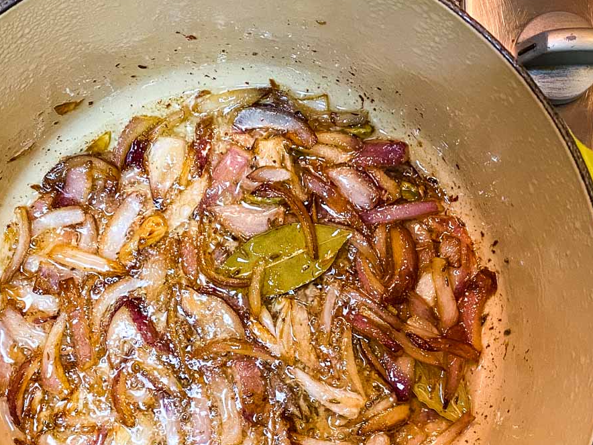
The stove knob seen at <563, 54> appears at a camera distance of fourteen inches.
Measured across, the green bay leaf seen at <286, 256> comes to one inch.
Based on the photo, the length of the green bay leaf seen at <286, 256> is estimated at two inches.
